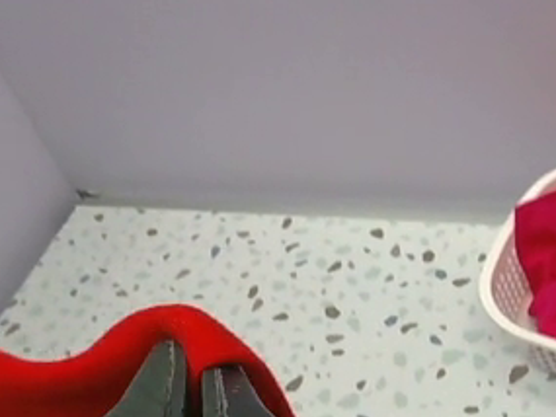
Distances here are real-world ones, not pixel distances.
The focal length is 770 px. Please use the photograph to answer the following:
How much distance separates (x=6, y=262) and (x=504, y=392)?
29.19 inches

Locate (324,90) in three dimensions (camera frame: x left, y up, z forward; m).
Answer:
(-0.051, 0.134, 0.901)

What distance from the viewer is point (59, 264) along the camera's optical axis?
111.5 centimetres

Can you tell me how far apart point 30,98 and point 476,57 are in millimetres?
647

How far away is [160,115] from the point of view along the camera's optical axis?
1036 millimetres

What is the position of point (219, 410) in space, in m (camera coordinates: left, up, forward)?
(0.008, -0.027, 0.103)

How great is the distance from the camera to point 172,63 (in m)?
0.96

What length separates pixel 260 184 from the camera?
1.06 metres

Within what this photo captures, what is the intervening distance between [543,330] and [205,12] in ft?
1.62

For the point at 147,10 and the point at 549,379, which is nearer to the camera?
the point at 549,379

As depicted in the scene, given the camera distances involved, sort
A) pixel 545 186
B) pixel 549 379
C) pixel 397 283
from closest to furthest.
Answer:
pixel 549 379 < pixel 545 186 < pixel 397 283

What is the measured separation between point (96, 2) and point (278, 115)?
0.853ft

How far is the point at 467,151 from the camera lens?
88.9 cm

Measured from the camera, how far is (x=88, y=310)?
3.356ft

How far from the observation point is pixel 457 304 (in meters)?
0.85

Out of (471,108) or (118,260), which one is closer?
(471,108)

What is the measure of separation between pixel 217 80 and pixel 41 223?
0.43 metres

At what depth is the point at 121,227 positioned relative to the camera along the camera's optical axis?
3.712 feet

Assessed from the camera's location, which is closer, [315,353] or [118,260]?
[315,353]

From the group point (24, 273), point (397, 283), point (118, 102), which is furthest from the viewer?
point (24, 273)

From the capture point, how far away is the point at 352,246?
3.150ft

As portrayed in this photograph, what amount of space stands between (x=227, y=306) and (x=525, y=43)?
44.7cm

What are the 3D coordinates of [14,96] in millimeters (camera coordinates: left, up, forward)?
(394, 168, 1130)
